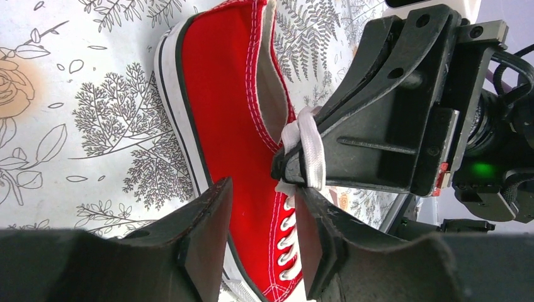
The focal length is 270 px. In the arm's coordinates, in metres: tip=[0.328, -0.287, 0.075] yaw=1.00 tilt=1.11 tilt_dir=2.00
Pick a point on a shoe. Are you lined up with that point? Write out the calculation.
Shoe: pixel (221, 86)
Going straight down, the gripper lands at: (248, 185)
Gap right in the picture ≈ -0.021 m
Gap up in the picture ≈ 0.054 m
Picture right, in the arm's axes = (cos(yaw), sin(yaw)) = (cos(1.00), sin(1.00)) = (0.540, 0.841)
Picture up, in the arm's axes = (-sin(yaw), cos(yaw)) = (-0.841, 0.540)
Move = gap right × picture right + gap up × picture up = -0.021 × (0.540, 0.841) + 0.054 × (-0.841, 0.540) = (-0.057, 0.011) m
Target = tip + move = (0.328, -0.287) + (-0.057, 0.011) = (0.271, -0.276) m
Distance to move = √((-0.057)² + 0.011²) = 0.058 m
Lined up (within 0.02 m)? 0.058 ≥ 0.02, so no
